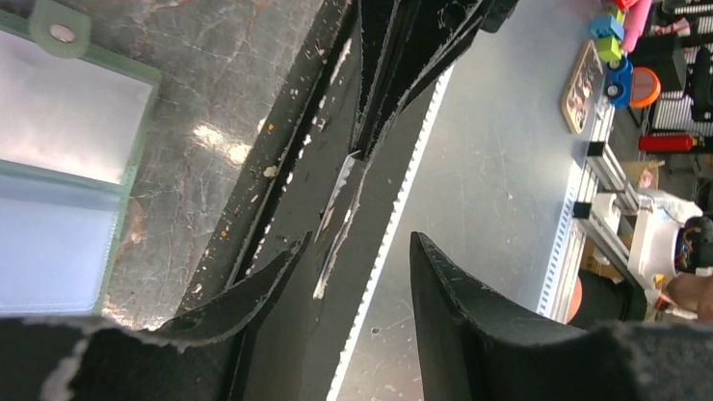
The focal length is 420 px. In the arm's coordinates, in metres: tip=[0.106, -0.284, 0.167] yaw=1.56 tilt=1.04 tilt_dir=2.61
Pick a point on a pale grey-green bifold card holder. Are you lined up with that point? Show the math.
Pale grey-green bifold card holder: at (49, 117)
Going straight down, the gripper lands at: (202, 208)
Error right in the image ~ -0.081 m
Error up in the image ~ 0.051 m
Image right, in the arm's axes = (cos(yaw), sin(yaw)) = (cos(1.56), sin(1.56)) = (0.011, 1.000)
Image up, in the arm's axes = (-sin(yaw), cos(yaw)) = (-1.000, 0.011)
Move = error right * image right + error up * image up = -0.081 * (0.011, 1.000) + 0.051 * (-1.000, 0.011) = (-0.052, -0.080) m
Target = tip + move = (0.106, -0.284) + (-0.052, -0.080) = (0.054, -0.364) m
Distance to move = sqrt((-0.052)**2 + (-0.080)**2) = 0.095 m
Lined up (within 0.02 m)? 0.095 >= 0.02, so no
